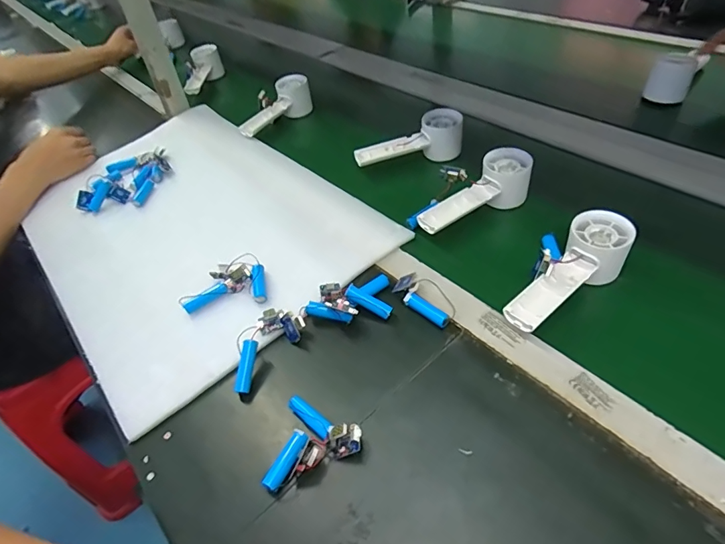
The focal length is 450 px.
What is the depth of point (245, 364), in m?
0.42
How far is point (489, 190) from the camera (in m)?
0.53
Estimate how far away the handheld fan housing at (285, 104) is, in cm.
79.1
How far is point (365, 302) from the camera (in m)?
0.45
